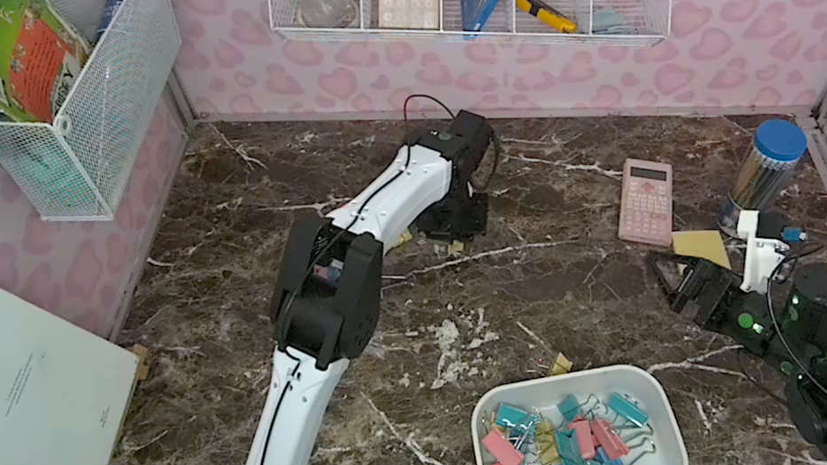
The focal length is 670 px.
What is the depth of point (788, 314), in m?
0.640
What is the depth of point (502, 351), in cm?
93.9
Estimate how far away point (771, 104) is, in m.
1.271
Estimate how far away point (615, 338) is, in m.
0.949
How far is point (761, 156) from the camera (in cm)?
92.8
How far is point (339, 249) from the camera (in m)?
0.667
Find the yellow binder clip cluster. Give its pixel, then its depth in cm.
(546, 443), 84.5 cm
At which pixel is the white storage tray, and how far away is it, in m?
(639, 382), 0.852 m
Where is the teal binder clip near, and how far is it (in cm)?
(511, 419), 85.1 cm
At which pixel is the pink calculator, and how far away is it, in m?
(644, 183), 1.112 m
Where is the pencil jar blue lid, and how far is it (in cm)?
(773, 139), 92.3 cm
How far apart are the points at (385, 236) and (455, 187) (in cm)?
17.3
